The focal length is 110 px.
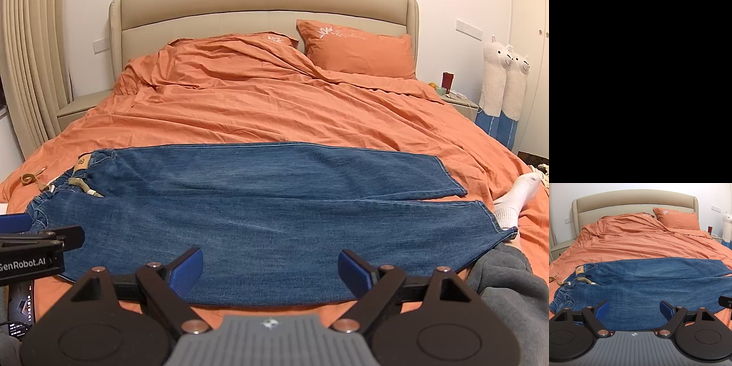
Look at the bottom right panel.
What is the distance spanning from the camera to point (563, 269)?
487mm

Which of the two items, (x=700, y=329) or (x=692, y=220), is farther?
(x=692, y=220)

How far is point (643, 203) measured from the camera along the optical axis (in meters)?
1.229

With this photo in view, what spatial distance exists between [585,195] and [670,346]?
5.897 feet

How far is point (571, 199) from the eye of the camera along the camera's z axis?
40.48 inches

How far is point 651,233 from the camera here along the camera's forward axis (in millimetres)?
996

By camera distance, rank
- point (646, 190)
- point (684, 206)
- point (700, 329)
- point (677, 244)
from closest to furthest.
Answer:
point (700, 329)
point (677, 244)
point (646, 190)
point (684, 206)

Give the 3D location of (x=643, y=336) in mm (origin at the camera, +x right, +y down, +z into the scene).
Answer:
(2, 38, 56)

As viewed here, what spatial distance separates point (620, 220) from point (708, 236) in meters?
1.114

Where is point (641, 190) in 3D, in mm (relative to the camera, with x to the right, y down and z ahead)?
(41, -1186, 1112)

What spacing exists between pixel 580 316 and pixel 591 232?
116.2 cm

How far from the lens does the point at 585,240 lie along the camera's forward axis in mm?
936

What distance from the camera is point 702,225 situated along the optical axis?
1493mm

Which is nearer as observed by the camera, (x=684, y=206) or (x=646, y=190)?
(x=646, y=190)

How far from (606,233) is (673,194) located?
120.4 cm

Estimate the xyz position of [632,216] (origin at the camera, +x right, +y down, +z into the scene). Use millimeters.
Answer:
(-83, -666, 1061)

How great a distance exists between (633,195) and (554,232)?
1.441 m

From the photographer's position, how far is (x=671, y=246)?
29.01 inches

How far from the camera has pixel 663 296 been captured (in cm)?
35.9

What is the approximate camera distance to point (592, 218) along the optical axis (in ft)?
3.895

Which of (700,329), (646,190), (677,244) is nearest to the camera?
(700,329)

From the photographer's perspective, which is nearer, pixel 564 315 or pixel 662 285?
pixel 564 315

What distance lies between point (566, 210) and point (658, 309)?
6.092ft
